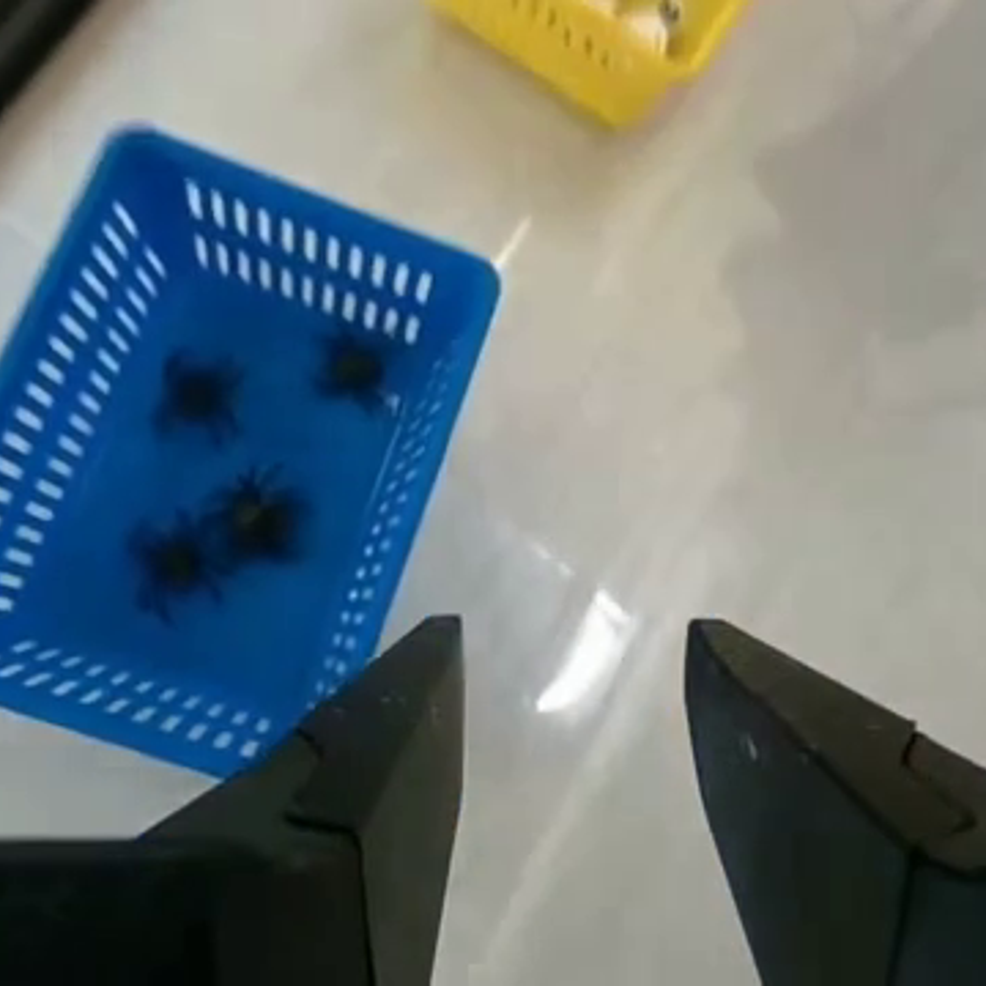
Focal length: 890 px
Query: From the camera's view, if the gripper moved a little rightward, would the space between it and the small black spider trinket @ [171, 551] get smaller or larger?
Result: larger
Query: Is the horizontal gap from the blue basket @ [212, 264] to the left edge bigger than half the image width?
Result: no
